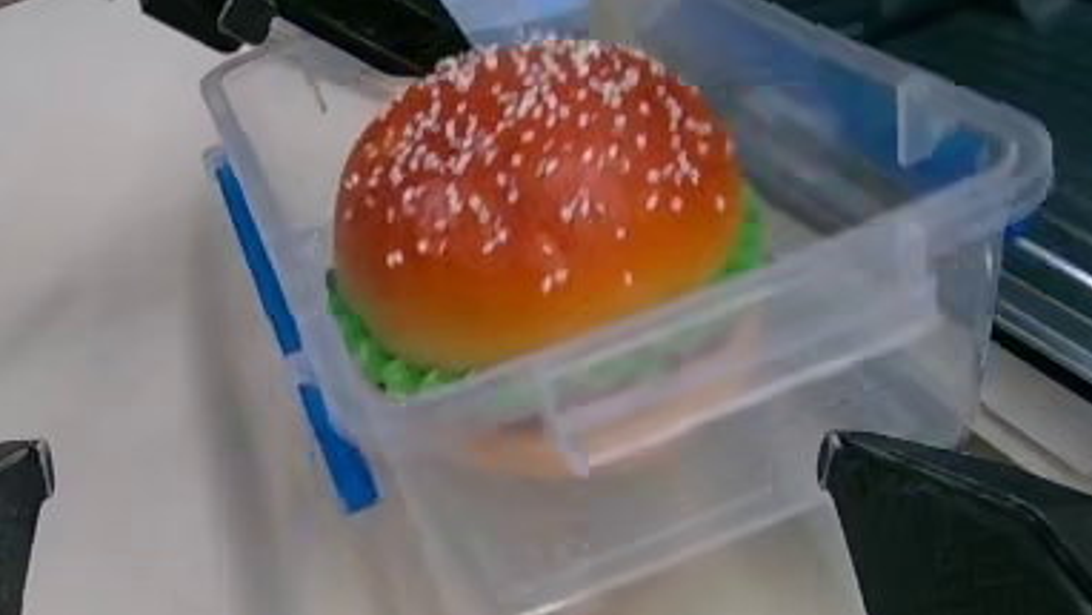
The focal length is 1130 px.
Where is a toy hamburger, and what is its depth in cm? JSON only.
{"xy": [541, 193], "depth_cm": 21.8}
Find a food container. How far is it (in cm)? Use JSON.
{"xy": [676, 421], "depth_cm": 20.5}
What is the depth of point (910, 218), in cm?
19.4
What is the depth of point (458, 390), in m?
0.192
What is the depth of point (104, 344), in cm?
39.3
